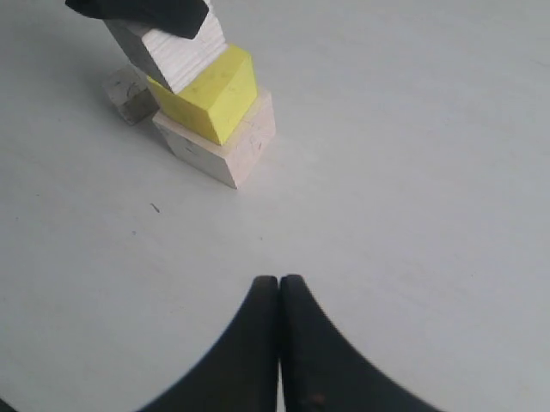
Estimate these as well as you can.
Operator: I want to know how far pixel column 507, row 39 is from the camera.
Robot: It's about 0.481 m away.
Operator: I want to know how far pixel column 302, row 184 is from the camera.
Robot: It's about 0.435 m away.
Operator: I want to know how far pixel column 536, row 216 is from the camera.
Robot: It's about 0.404 m away.
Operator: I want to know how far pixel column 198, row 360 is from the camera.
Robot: It's about 0.383 m away.
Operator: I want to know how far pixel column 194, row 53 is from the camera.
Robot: It's about 0.282 m away.
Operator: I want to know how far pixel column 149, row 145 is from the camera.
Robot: It's about 0.467 m away.
